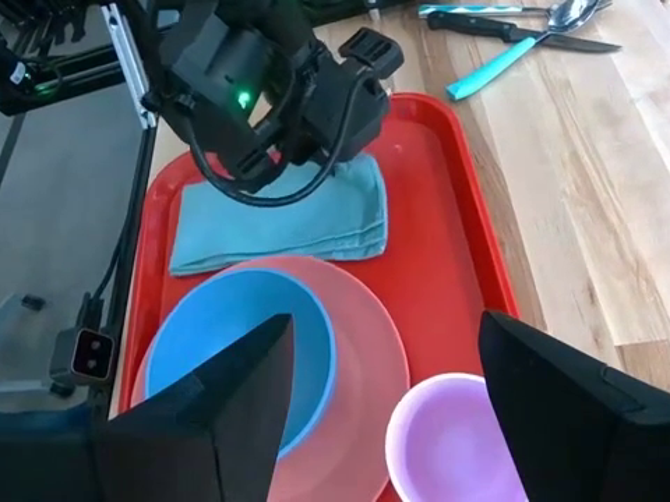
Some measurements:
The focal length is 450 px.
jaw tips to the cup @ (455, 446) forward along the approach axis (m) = 0.128
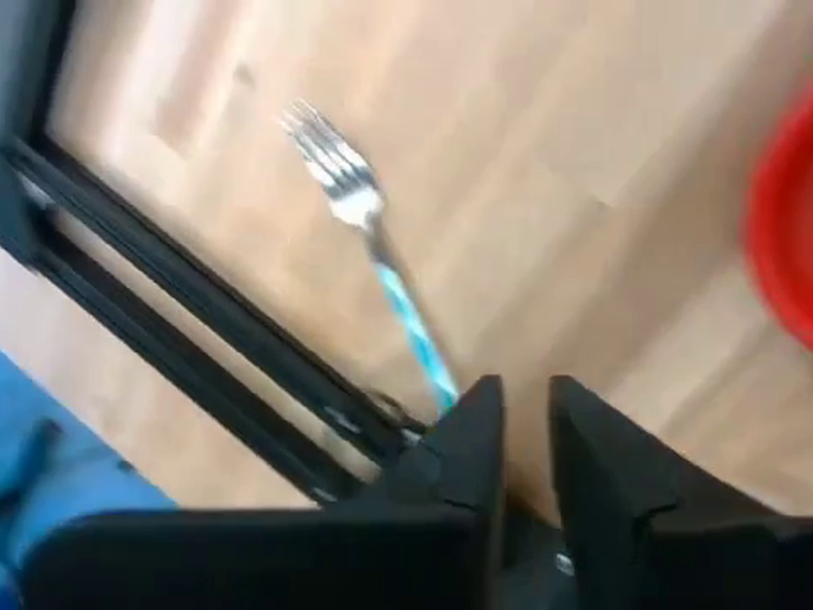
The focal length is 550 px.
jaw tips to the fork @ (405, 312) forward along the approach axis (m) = 0.191
